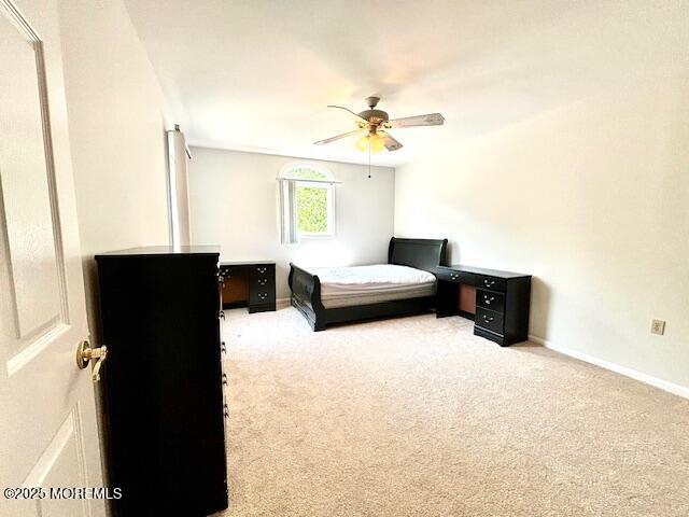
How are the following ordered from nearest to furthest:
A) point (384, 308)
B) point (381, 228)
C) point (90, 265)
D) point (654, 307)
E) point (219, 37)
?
point (90, 265) → point (219, 37) → point (654, 307) → point (384, 308) → point (381, 228)

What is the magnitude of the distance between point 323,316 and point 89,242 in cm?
274

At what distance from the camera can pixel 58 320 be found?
26.1 inches

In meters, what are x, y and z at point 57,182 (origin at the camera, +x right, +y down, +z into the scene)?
(-0.67, -0.18, 0.68)

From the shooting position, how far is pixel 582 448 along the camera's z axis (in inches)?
66.4

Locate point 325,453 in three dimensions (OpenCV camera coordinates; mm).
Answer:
(-107, 1105, 1644)

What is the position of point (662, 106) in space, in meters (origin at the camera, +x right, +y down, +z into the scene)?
(2.51, -1.20, 2.29)

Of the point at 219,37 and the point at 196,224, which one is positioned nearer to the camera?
the point at 219,37

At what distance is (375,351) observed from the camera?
3016 mm

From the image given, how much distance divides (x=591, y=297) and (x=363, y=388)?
2341 millimetres

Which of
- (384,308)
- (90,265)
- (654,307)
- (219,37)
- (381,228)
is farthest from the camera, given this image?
(381,228)

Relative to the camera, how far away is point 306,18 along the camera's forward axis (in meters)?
1.68

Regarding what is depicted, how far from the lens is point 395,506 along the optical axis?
1340 mm

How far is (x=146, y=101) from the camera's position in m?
2.04

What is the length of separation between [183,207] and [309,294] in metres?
1.74

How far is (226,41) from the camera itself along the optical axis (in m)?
1.88

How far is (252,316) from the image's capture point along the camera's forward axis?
4219 millimetres

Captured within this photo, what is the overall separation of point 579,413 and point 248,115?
387cm

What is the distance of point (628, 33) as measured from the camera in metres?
1.81

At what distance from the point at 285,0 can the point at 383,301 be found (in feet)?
10.6

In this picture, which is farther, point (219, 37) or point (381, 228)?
point (381, 228)

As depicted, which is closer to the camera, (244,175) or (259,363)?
(259,363)

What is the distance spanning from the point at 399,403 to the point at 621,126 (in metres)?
3.00
